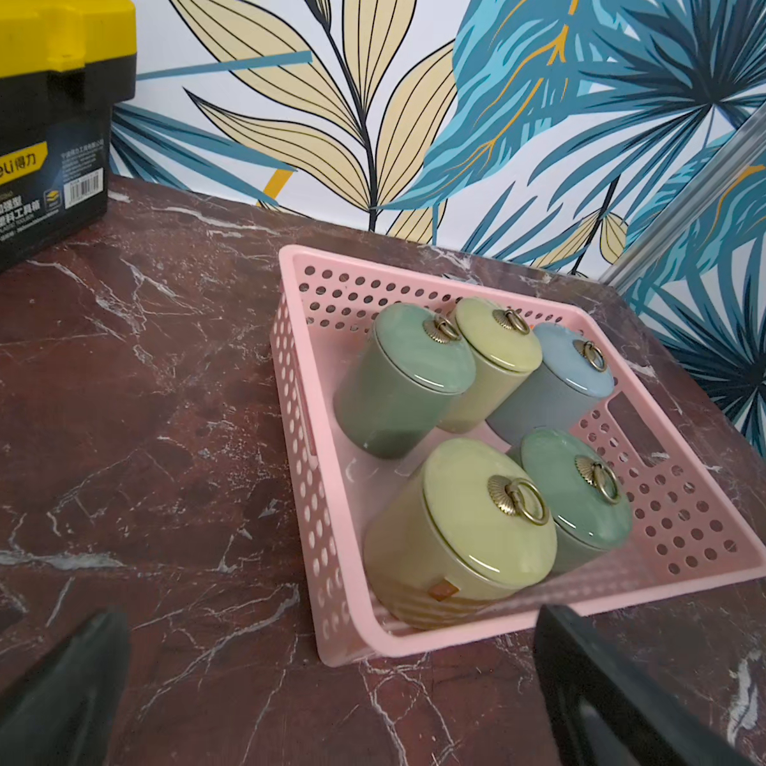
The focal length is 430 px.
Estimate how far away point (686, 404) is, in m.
0.607
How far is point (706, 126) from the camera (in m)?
0.638
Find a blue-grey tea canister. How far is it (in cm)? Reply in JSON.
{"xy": [571, 381], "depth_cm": 34.8}
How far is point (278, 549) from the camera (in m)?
0.265
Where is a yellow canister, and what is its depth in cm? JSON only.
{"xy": [499, 336], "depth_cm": 33.1}
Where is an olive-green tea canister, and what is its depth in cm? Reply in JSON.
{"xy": [461, 540], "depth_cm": 21.0}
